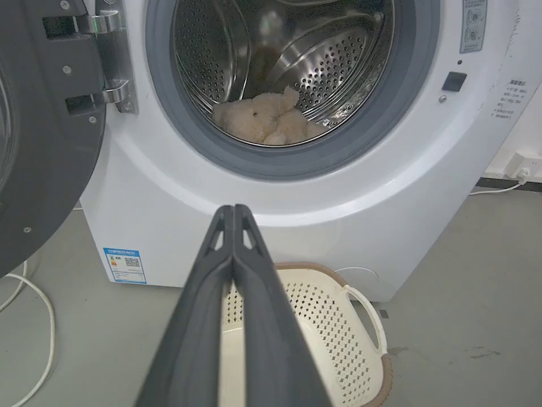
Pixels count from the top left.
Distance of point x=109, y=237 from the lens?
19.1 in

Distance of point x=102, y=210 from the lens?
17.5 in

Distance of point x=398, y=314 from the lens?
26.1 in

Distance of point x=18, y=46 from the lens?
9.0 in

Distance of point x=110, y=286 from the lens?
23.2 in

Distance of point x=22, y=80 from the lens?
9.5 in

